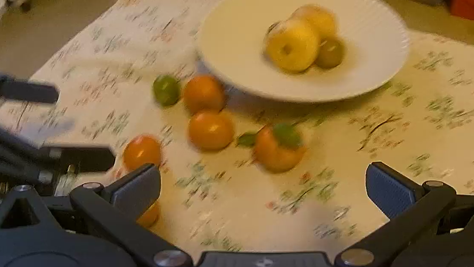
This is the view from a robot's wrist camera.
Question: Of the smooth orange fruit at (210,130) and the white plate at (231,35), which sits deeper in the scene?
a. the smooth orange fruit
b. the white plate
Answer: b. the white plate

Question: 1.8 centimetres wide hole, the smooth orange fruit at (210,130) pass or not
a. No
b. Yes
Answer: a. No

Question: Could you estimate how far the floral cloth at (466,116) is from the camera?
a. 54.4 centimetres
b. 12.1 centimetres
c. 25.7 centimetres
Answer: c. 25.7 centimetres

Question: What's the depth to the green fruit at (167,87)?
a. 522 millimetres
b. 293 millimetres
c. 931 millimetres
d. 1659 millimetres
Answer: b. 293 millimetres

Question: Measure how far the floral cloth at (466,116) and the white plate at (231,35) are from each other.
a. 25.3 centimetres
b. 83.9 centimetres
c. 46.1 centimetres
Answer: a. 25.3 centimetres

